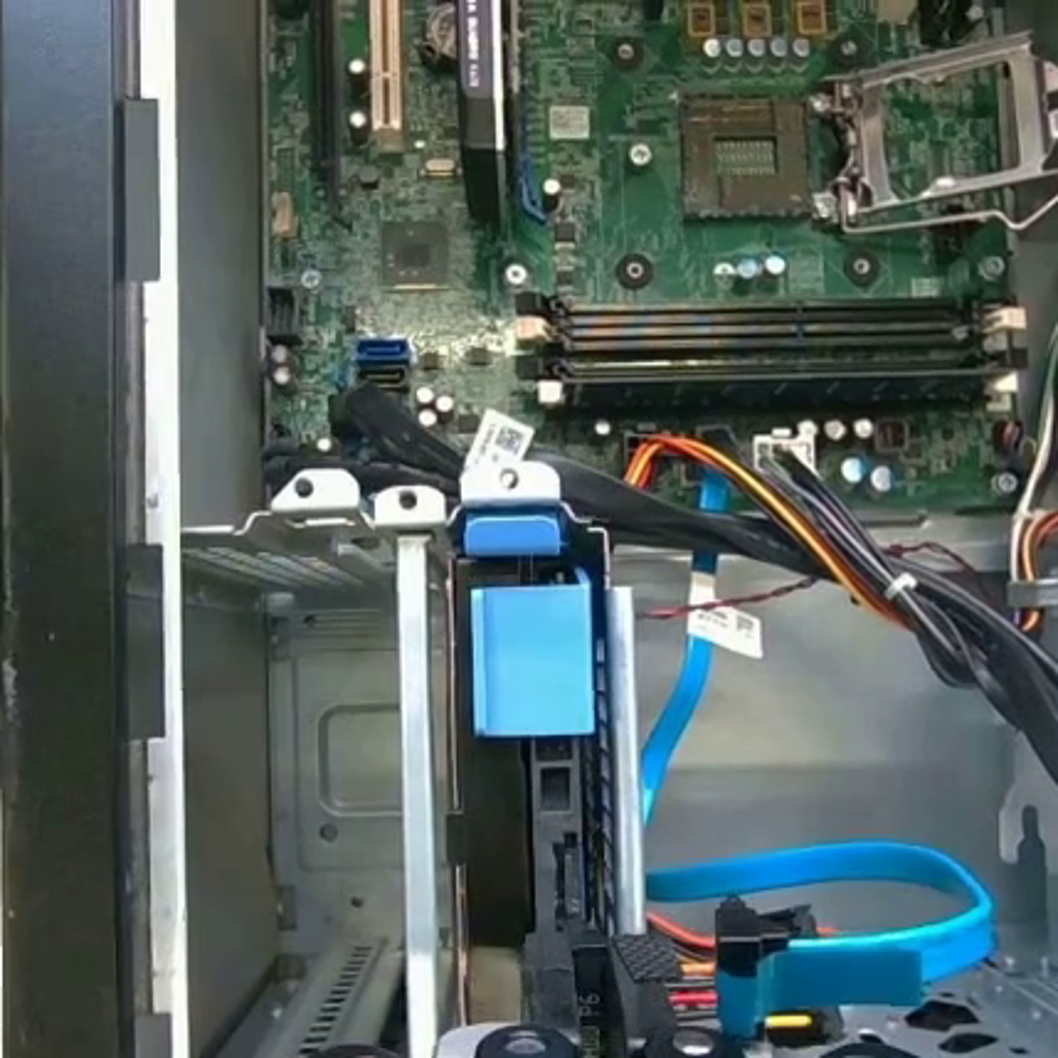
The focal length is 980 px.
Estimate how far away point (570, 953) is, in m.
0.160
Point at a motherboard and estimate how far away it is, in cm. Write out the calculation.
Location: (553, 210)
Edges: (267, 256), (1007, 256)
Apparent span = 1007 - 267 = 740 px
Physical span ≈ 24.2 cm
Depth = focal length * physical span / apparent span = 980 * 24.2 / 740 = 32.0 cm
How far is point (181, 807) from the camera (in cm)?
16.0
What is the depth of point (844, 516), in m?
0.265
